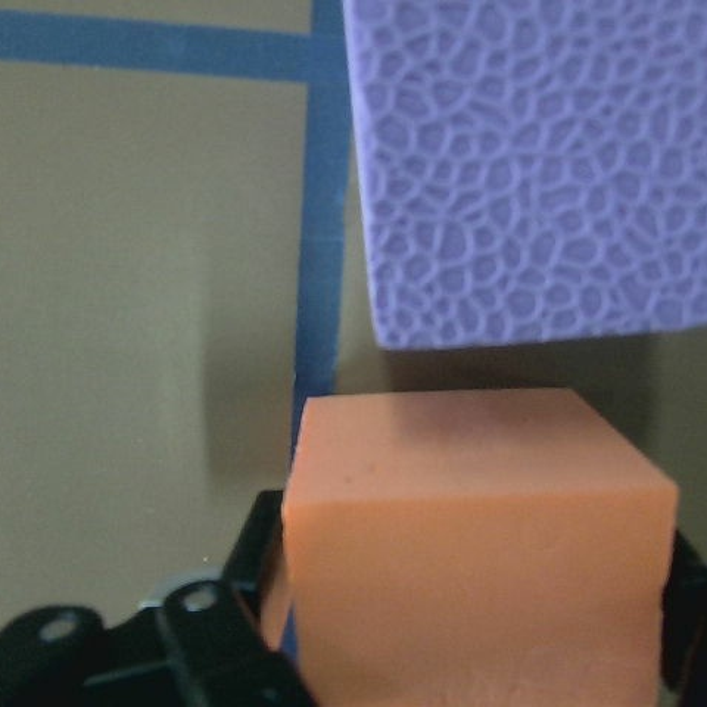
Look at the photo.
Prompt: Where in the image do you see the orange block, and how far from the camera (in cm)? Write 'absent' for anything that's not in the picture.
Response: (477,532), 11 cm

Prompt: How far are the tips of the gripper jaws from the purple block seen at (576,162)? A rough figure will do. Write 'absent' for anything that's not in the picture.
Response: 9 cm.

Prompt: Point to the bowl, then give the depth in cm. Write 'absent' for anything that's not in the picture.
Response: absent

